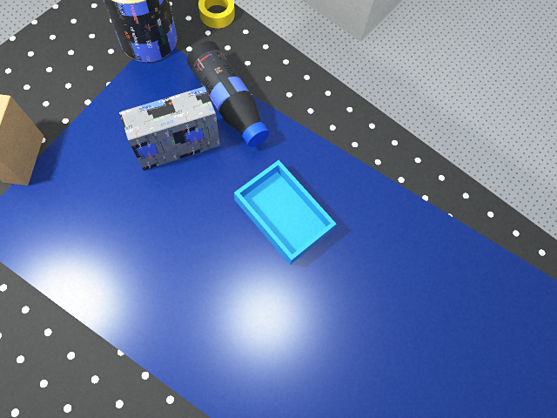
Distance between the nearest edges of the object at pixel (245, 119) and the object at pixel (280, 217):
1.4 in
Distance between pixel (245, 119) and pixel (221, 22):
6.7 in
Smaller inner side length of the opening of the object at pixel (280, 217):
2.2 in
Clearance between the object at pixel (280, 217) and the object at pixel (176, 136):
2.6 in
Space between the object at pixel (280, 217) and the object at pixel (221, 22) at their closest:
8.7 in
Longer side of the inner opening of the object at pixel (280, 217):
3.6 in
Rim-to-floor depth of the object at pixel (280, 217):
0.8 in
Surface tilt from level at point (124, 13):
90 degrees
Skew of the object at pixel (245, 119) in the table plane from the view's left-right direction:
58 degrees
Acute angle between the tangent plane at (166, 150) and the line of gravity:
0 degrees
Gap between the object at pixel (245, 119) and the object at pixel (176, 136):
0.4 in
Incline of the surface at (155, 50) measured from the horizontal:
90 degrees
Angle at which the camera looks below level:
70 degrees
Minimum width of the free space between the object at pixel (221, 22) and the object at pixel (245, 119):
2.0 in
